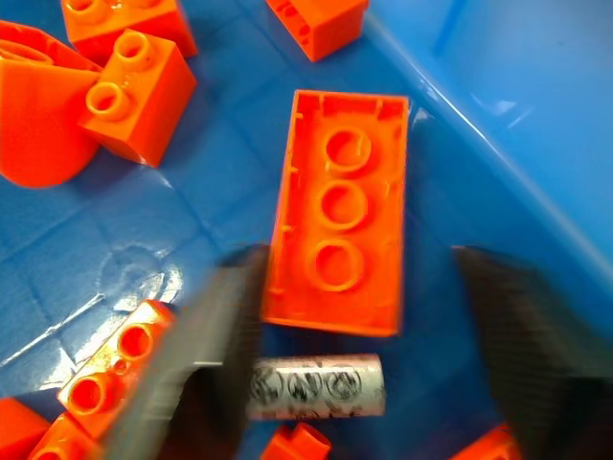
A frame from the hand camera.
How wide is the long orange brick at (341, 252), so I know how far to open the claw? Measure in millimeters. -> Around 32 mm across.
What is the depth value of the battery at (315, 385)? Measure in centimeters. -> 8.9 cm.
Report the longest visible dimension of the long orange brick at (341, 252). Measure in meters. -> Somewhere around 0.064 m.
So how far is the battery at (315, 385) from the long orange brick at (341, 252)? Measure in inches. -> That's roughly 1.3 in.
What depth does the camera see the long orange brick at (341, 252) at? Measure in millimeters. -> The long orange brick at (341, 252) sits about 95 mm away.
